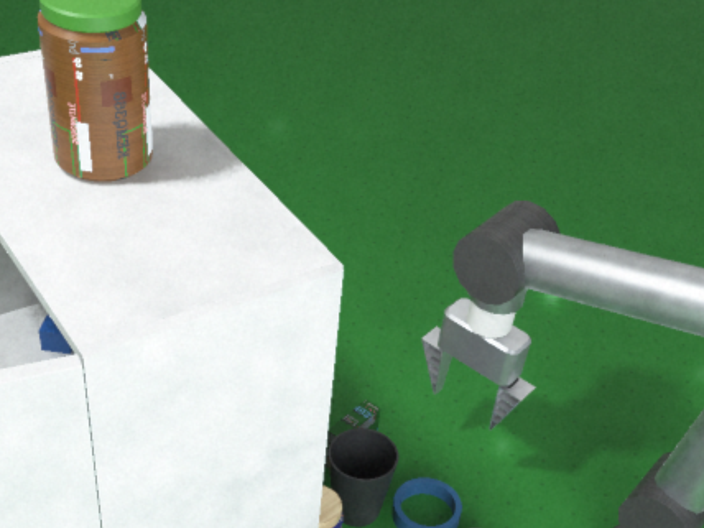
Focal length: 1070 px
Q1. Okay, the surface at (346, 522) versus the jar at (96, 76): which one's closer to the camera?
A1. the jar at (96, 76)

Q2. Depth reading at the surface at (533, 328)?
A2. roughly 1.77 meters

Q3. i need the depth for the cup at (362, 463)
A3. roughly 1.43 meters

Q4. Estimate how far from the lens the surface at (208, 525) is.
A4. roughly 0.94 meters

